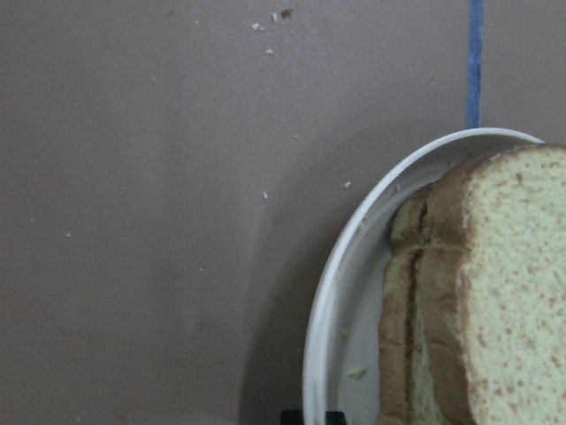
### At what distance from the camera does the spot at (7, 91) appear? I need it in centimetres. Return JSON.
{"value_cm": 13.5}

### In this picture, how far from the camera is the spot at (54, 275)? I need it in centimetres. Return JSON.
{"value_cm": 13.7}

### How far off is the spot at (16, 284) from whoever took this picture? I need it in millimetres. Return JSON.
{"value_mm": 132}

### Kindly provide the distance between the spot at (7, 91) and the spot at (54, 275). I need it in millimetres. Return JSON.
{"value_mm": 63}

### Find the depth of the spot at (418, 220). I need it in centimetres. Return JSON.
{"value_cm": 16.4}

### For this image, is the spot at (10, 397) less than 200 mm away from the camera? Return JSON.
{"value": true}

